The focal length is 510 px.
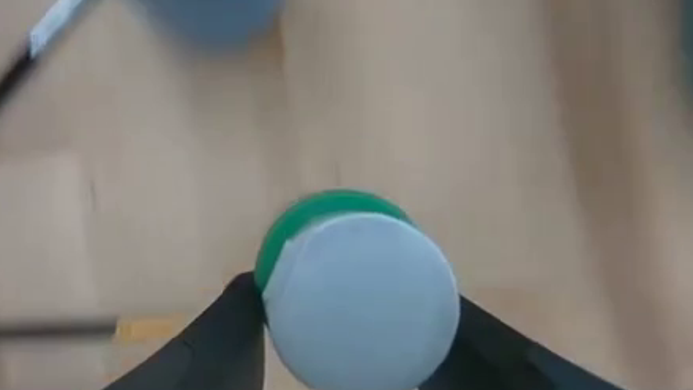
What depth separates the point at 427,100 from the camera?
8.65 inches

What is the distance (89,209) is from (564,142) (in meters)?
0.199

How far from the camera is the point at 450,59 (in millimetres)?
222

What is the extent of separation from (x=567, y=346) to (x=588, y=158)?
0.257ft

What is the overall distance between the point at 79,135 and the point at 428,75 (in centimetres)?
14.8

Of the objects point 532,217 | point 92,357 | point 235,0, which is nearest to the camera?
point 235,0

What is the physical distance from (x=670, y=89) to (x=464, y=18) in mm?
91

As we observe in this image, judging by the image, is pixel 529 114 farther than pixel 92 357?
Yes

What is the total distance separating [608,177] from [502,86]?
0.058 metres

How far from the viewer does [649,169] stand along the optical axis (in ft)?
0.743

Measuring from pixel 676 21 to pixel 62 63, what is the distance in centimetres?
26.0

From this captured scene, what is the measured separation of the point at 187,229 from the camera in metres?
0.205

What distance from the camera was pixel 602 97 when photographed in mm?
227

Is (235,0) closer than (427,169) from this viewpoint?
Yes

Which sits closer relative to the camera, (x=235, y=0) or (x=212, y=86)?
(x=235, y=0)

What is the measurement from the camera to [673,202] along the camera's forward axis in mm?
226

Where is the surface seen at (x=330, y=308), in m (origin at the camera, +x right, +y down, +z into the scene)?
(-0.002, 0.017, 0.074)

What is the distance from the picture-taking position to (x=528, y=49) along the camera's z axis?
0.226 m

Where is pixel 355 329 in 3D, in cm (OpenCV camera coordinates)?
(0.1, 2.0, 7.5)

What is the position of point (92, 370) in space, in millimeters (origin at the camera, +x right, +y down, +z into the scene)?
(-104, 71, 195)

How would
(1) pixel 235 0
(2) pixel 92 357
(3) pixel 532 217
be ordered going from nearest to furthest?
(1) pixel 235 0, (2) pixel 92 357, (3) pixel 532 217

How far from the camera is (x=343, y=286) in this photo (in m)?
0.074

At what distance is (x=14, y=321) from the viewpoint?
0.194 m
